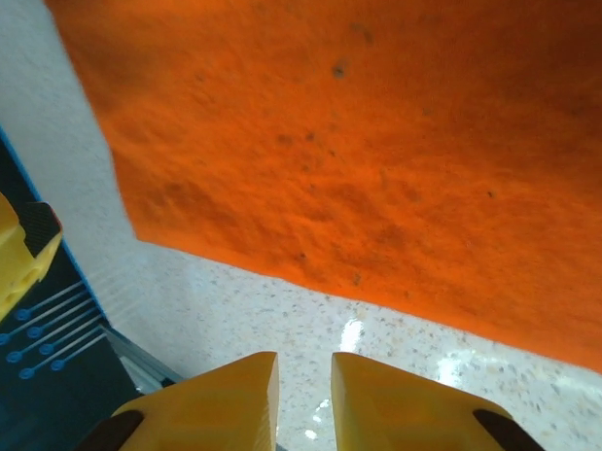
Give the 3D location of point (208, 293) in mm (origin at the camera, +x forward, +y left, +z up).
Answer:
(302, 73, -54)

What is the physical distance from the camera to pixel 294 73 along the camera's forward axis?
0.482ft

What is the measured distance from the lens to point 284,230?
19.3 cm

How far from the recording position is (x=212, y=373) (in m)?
0.077

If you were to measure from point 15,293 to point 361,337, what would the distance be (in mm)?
162

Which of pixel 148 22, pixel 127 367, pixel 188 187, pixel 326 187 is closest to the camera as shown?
pixel 326 187

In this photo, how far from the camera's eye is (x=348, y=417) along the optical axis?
0.212 feet

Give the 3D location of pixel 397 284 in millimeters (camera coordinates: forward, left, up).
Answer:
(163, -41, -25)

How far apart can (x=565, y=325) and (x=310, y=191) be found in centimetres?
10.6

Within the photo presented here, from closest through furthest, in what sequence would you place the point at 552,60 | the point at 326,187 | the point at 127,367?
the point at 552,60 < the point at 326,187 < the point at 127,367

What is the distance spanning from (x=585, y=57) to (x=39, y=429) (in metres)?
0.816

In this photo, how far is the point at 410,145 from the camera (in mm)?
130

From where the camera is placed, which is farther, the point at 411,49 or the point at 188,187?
the point at 188,187

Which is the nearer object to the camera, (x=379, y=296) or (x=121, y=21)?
(x=379, y=296)

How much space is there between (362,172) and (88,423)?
76.5 cm

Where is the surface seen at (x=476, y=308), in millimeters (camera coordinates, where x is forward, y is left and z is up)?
(144, -67, -32)

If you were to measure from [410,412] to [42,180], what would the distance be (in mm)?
542

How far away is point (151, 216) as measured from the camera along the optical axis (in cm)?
25.7

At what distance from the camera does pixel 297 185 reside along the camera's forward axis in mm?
174

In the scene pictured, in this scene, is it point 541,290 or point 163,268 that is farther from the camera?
point 163,268

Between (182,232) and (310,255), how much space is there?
0.321 ft

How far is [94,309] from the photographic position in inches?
26.18

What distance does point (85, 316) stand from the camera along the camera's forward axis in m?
0.653
